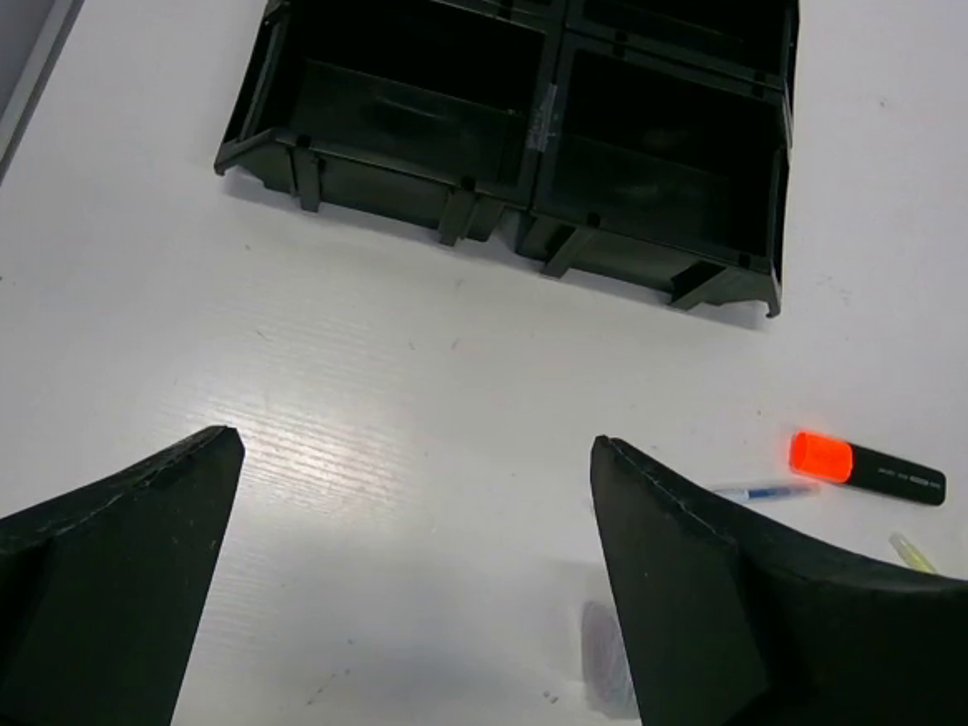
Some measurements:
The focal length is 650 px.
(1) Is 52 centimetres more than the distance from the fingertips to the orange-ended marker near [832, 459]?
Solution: Yes
